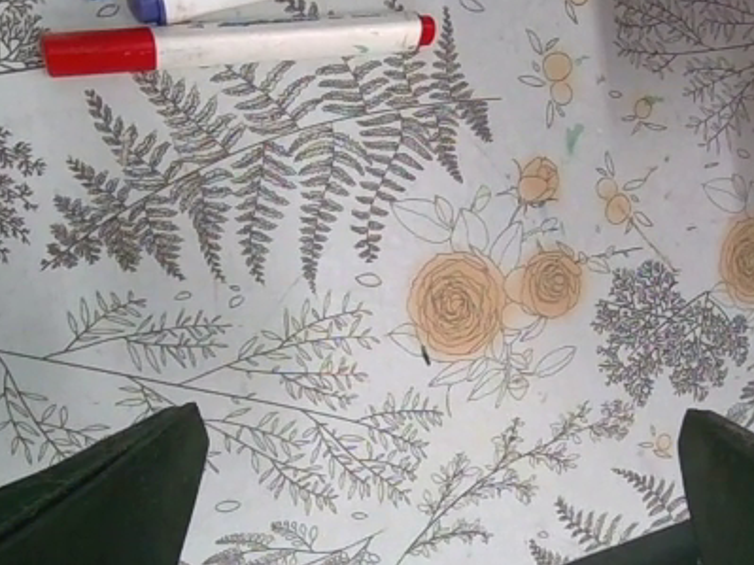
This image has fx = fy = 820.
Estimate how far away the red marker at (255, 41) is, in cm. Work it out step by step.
Actual size ≈ 12.2 cm
Opposite edges: (41, 55), (435, 30)
Size in pixels = √((435 − 41)² + (55 − 30)²) = 395 px
Distance = focal length × actual size / size in pixels = 820 × 12.2 / 395 = 25.3 cm
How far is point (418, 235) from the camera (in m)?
0.291
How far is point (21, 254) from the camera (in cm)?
23.7
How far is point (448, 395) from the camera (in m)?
0.302
